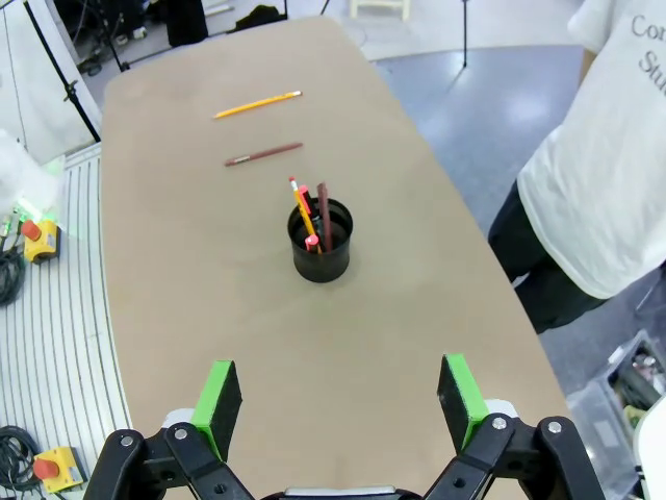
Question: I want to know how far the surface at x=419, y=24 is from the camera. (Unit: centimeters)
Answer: 236.1 centimetres.

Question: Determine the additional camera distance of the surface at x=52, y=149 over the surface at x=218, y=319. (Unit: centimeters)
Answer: 112.4 centimetres.

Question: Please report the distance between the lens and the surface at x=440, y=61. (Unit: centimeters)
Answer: 217.7 centimetres.

